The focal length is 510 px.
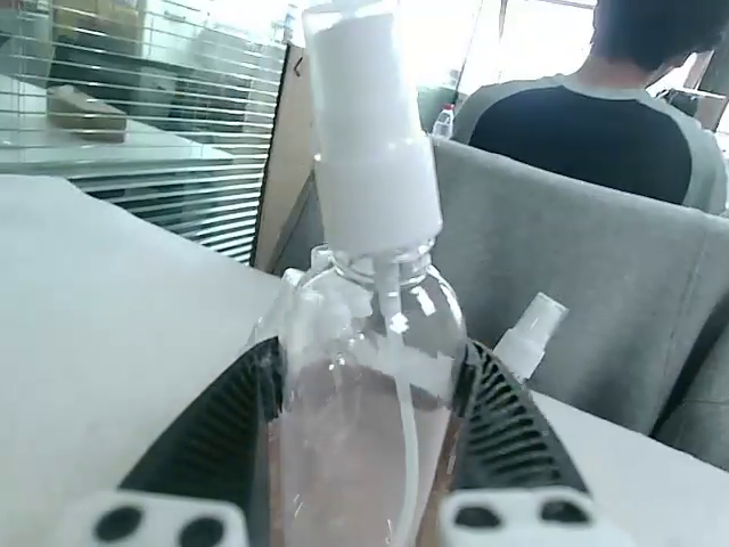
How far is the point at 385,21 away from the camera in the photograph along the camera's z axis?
8.4cm

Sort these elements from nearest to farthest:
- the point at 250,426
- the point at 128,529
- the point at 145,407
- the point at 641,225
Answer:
the point at 128,529 → the point at 250,426 → the point at 145,407 → the point at 641,225

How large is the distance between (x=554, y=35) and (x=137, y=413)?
6.486ft

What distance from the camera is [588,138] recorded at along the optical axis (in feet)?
2.125

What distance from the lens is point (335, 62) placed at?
0.287 ft

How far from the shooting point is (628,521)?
0.345 m

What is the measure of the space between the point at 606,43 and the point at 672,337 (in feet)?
1.346

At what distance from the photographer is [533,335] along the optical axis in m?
0.264

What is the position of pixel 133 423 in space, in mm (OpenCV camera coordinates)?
(-149, 92, 318)

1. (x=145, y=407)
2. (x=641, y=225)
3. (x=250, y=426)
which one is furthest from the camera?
(x=641, y=225)

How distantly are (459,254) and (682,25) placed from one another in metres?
0.428

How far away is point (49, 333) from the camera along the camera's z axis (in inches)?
14.83

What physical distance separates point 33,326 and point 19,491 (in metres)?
0.161

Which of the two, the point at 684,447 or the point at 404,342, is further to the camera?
the point at 684,447

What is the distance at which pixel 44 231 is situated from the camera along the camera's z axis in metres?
0.523

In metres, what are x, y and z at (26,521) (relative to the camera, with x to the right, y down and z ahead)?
(-0.166, 0.118, 0.243)

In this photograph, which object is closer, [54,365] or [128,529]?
[128,529]

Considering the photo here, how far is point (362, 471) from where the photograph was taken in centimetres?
12.8

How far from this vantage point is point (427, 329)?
11.4 centimetres

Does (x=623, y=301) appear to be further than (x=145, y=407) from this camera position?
Yes

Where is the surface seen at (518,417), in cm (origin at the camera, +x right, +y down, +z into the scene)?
(2.8, 2.8, 9.9)

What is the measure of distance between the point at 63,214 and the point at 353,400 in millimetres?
575

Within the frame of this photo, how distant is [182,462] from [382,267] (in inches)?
1.95
